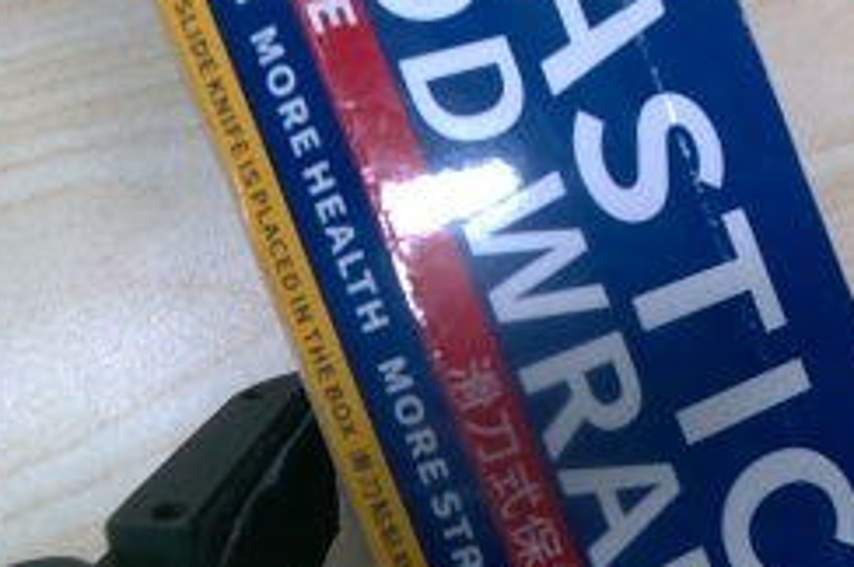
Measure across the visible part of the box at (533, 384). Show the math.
Physical size ≈ 4.8 cm
Edge pixels: (338, 460), (837, 267)
Size in pixels = sqrt((837 - 338)^2 + (460 - 267)^2) = 535 px
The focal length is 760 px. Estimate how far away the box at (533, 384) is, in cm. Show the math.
Depth = focal length * physical size / size in pixels = 760 * 4.8 / 535 = 6.8 cm
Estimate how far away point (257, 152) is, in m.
0.061
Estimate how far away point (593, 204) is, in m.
0.065
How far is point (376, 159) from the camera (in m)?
0.061
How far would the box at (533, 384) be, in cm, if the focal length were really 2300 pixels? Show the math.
Depth = focal length * physical size / size in pixels = 2300 * 4.8 / 535 = 20.6 cm
